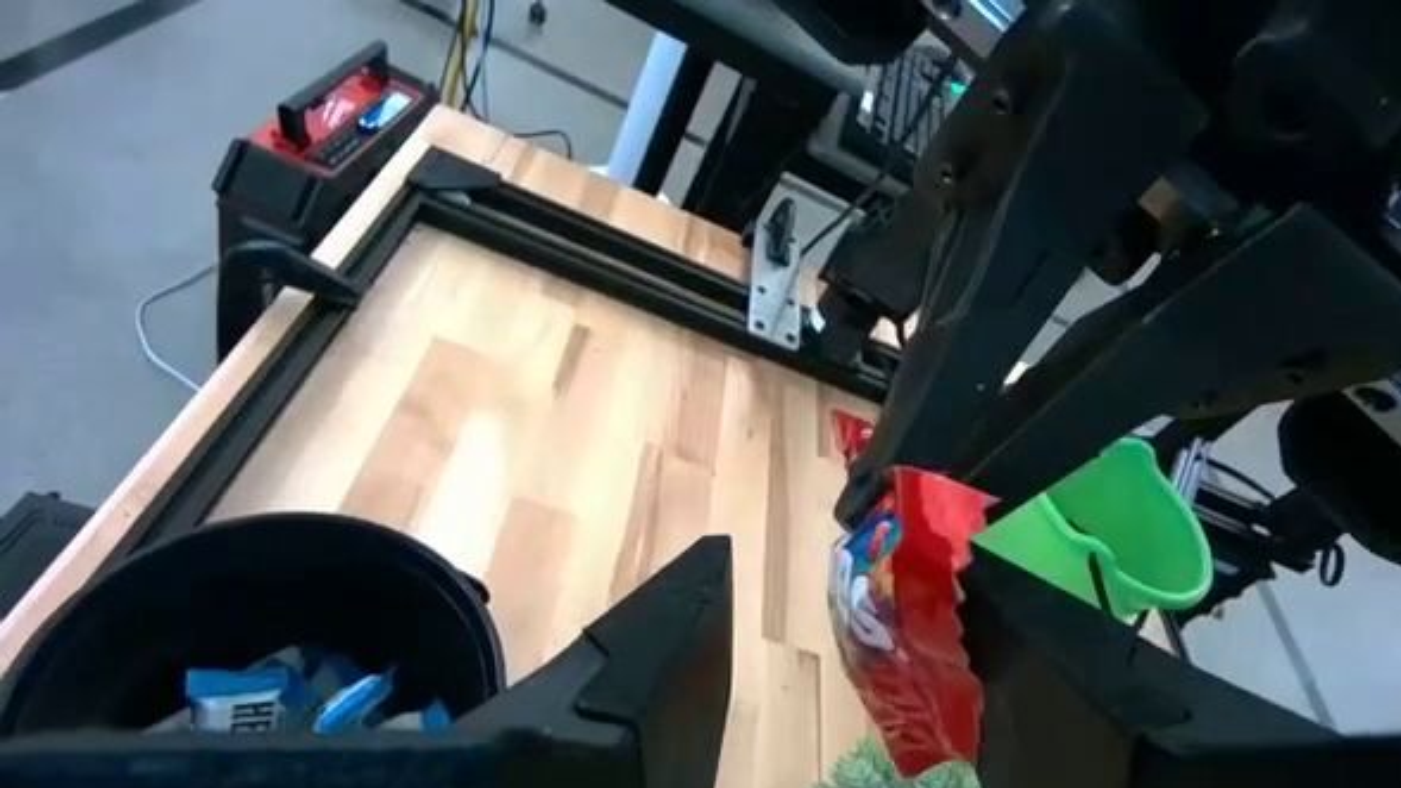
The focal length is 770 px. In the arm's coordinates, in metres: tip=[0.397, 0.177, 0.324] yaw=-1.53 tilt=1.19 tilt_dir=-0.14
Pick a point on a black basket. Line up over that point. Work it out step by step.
Black basket: at (227, 608)
Where the gripper would land: (839, 570)
Offset right in the image ≈ -0.138 m
Offset up in the image ≈ 0.104 m, ignoring height (the point only appears below the landing spot because of the viewpoint)
Image right, in the arm's axes = (cos(yaw), sin(yaw)) = (cos(-1.53), sin(-1.53)) = (0.041, -0.999)
Image up, in the arm's axes = (-sin(yaw), cos(yaw)) = (0.999, 0.041)
Move = offset right × image right + offset up × image up = -0.138 × (0.041, -0.999) + 0.104 × (0.999, 0.041) = (0.098, 0.142) m
New position = tip + move = (0.397, 0.177) + (0.098, 0.142) = (0.495, 0.319) m
Distance to move = √(0.098² + 0.142²) = 0.173 m
Lined up before moving (within 0.02 m)? 0.173 ≥ 0.02, so no
